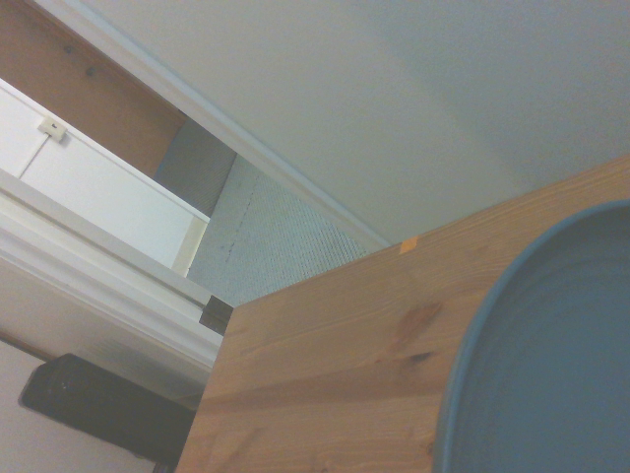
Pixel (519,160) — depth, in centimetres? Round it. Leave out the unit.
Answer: 89
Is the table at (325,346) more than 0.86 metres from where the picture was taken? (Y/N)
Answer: N.
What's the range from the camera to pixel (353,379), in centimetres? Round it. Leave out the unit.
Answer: 55
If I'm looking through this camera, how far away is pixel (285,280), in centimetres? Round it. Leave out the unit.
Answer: 260
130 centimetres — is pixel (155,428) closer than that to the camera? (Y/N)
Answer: N.
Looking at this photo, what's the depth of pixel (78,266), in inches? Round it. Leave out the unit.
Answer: 71
